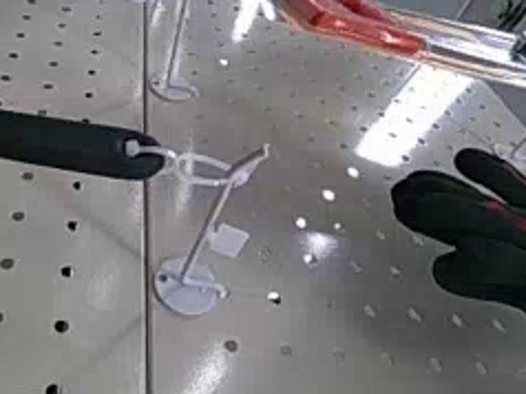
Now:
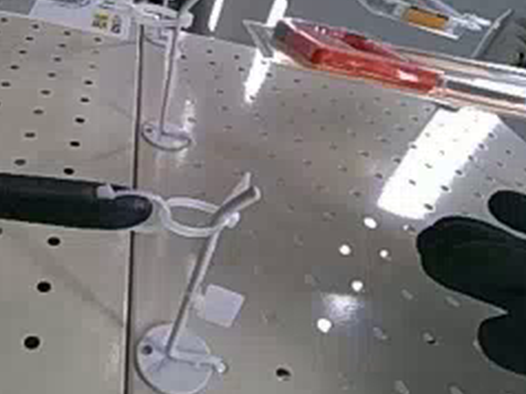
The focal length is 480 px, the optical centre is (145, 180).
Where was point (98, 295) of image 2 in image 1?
[119, 233]
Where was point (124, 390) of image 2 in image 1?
[145, 310]
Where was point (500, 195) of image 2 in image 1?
[466, 152]
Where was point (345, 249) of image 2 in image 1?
[330, 195]
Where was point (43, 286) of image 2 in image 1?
[71, 225]
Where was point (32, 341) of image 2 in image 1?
[66, 271]
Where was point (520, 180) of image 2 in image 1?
[489, 134]
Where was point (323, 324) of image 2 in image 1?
[309, 258]
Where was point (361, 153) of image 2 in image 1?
[348, 107]
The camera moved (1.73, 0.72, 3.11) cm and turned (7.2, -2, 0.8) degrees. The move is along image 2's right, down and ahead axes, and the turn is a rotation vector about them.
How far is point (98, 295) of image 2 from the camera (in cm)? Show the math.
Match in image 1: (119, 233)
Lens distortion: small
With the camera's turn undone = (119, 233) rotated by (-7.2, 2, -0.8) degrees = (137, 295)
Shift in x = 137 - 98 = 39 px
Pixels from centre = 137 - 145 = -8 px
Depth = (focal length * move right - pixels from centre * move ahead) / shift = (480 * 1.73 - (-8) * 3.11) / 39 = (830.4 - (-24.88)) / 39 = 855.28 / 39 = 21.9 cm
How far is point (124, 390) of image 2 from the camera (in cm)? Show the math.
Match in image 1: (145, 310)
Lens distortion: small
With the camera's turn undone = (145, 310) rotated by (-7.2, 2, -0.8) degrees = (164, 377)
Shift in x = 164 - 124 = 40 px
Pixels from centre = 164 - 145 = 19 px
Depth = (focal length * move right - pixels from centre * move ahead) / shift = (480 * 1.73 - 19 * 3.11) / 40 = (830.4 - 59.09) / 40 = 771.31 / 40 = 19.3 cm
